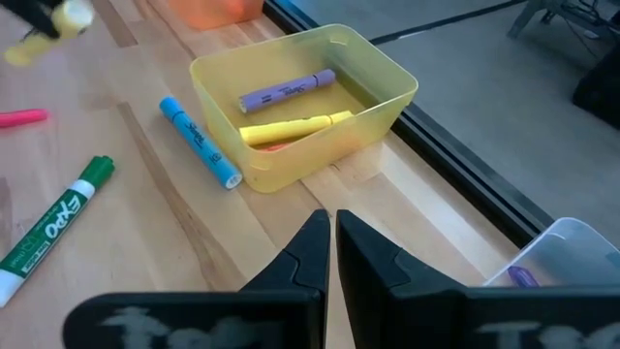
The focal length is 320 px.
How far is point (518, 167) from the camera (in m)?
1.565
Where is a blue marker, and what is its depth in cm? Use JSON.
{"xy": [201, 142], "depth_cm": 28.3}
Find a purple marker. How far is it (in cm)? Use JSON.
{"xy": [288, 92], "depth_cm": 34.6}
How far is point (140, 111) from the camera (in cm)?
31.7
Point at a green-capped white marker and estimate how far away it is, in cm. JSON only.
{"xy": [53, 230], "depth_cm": 22.1}
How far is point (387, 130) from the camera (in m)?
0.330
